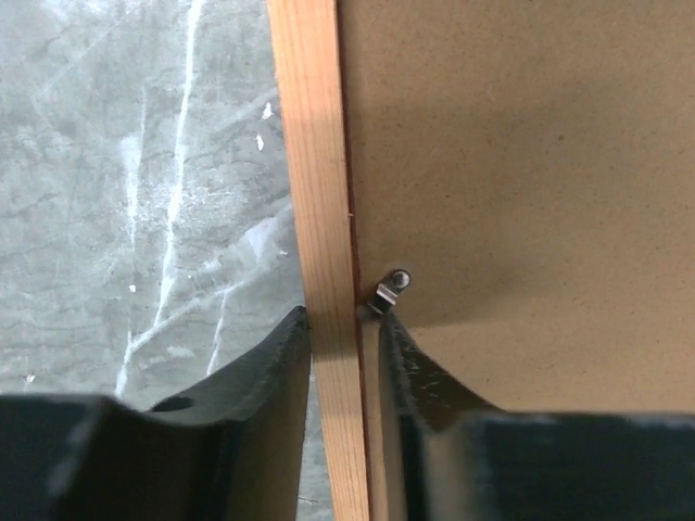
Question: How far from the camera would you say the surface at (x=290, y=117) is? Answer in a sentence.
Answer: Its depth is about 11.8 centimeters.

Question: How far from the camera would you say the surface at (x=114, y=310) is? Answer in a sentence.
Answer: Its depth is about 16.1 centimeters.

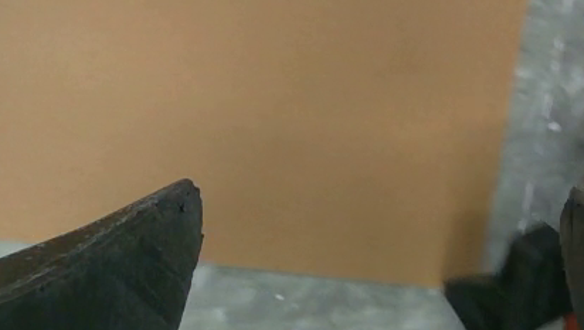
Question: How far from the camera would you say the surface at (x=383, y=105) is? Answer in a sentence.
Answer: Its depth is about 36.8 centimeters.

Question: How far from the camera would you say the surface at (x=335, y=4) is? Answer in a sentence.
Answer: Its depth is about 35.9 centimeters.

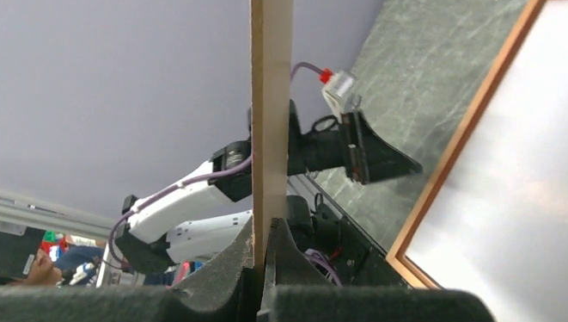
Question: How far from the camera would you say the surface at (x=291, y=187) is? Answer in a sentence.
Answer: Its depth is about 97.0 centimeters.

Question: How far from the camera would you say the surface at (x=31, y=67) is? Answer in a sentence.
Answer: Its depth is about 75.5 centimeters.

